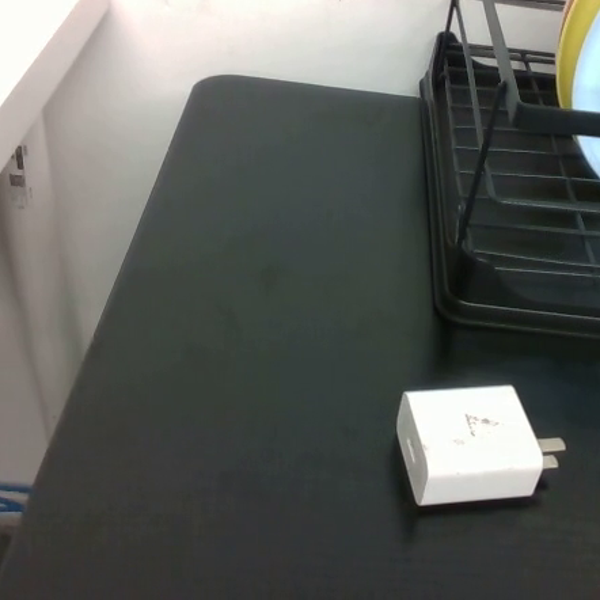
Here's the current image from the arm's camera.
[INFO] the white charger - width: 5.1 centimetres
